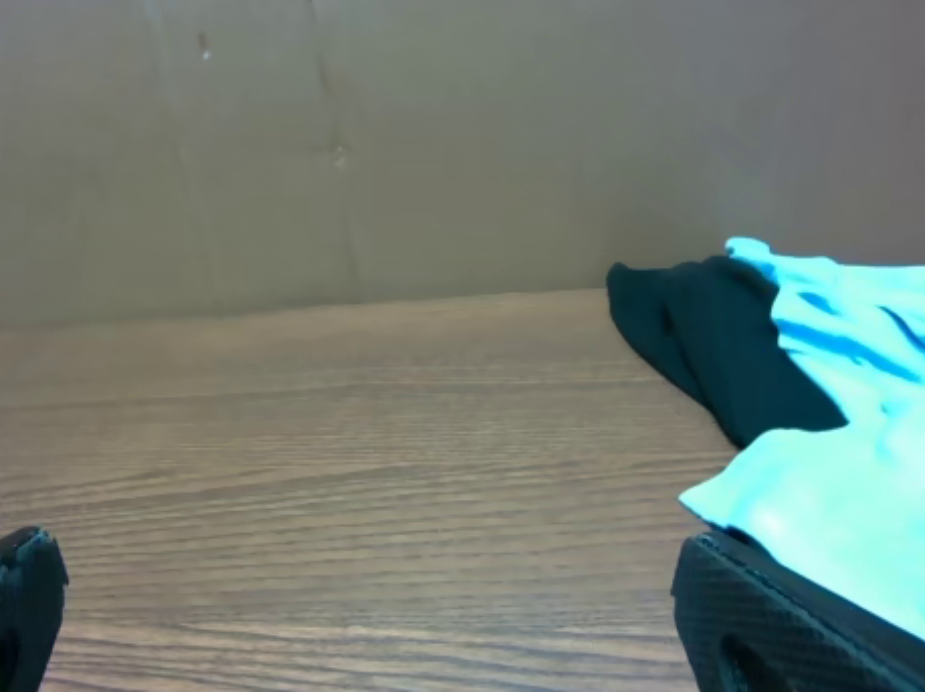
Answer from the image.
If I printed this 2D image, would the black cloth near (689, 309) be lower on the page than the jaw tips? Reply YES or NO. NO.
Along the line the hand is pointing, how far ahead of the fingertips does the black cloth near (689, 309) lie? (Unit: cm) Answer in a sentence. The approach-axis offset between the TCP and the black cloth near (689, 309) is 36.7 cm.
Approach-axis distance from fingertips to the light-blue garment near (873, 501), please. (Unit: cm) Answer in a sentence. Along where the gripper points, the separation between its tips and the light-blue garment near (873, 501) is 16.8 cm.
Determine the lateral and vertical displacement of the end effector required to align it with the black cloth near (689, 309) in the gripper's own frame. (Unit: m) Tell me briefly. Shift 0.232 m right and 0.115 m down.
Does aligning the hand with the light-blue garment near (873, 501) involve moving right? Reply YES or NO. YES
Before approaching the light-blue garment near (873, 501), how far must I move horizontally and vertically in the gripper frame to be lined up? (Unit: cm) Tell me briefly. Move 23.2 cm right and 12.6 cm down.
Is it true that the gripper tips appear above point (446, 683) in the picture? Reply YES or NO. YES.
